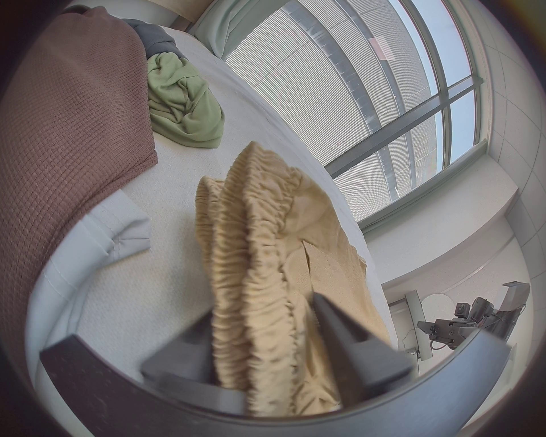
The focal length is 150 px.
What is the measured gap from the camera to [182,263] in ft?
0.24

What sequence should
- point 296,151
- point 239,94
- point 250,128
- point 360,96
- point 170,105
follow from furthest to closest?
point 360,96 > point 296,151 > point 239,94 > point 250,128 > point 170,105

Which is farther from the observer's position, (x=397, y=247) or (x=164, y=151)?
(x=397, y=247)

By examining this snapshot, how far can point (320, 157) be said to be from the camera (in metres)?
1.32

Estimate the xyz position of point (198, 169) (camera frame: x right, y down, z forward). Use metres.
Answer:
(-0.063, -0.043, 0.114)

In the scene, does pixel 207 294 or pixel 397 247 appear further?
pixel 397 247

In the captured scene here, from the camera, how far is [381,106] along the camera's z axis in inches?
35.67

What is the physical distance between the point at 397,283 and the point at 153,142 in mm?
2612

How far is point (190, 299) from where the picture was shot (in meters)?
0.07

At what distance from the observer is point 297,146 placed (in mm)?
614

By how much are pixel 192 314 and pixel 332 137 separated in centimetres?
146.9

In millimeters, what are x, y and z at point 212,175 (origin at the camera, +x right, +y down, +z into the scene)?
(-54, -39, 124)

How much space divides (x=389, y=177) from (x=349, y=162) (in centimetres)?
61.4

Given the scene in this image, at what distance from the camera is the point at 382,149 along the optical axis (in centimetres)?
113.5

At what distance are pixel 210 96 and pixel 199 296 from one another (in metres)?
0.18

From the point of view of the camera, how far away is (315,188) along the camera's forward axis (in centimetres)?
10.3

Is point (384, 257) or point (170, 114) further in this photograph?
point (384, 257)

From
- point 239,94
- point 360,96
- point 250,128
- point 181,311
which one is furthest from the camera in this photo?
point 360,96

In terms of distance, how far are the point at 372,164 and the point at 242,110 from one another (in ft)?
4.89

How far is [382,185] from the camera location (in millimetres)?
1441

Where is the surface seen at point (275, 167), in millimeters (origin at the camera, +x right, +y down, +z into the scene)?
(1, -26, 72)

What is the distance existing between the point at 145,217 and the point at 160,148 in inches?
2.61

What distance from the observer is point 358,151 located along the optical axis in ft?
3.92
